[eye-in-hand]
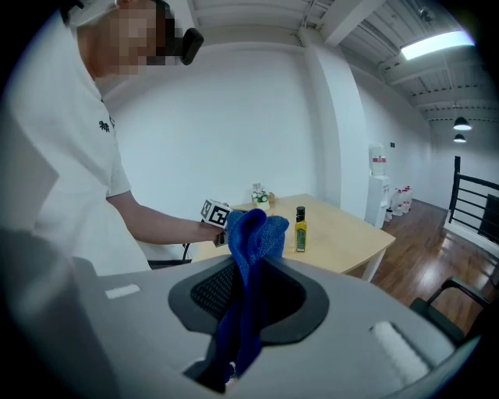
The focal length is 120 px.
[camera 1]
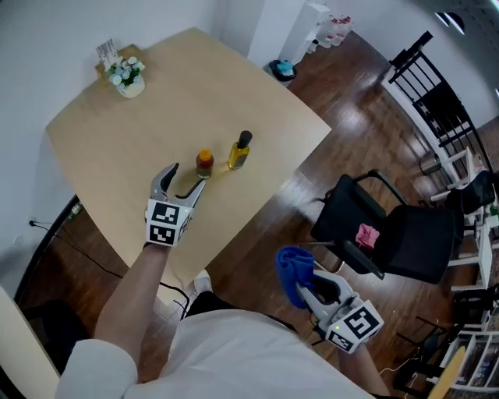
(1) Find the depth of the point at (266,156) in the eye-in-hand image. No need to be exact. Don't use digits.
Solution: One hundred seventeen centimetres
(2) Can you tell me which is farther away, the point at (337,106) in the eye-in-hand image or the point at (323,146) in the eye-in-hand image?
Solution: The point at (323,146) in the eye-in-hand image
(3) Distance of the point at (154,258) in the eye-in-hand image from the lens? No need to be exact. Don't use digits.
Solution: One hundred thirty-nine centimetres
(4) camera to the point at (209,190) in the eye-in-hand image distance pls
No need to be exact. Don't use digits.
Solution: One hundred twenty centimetres
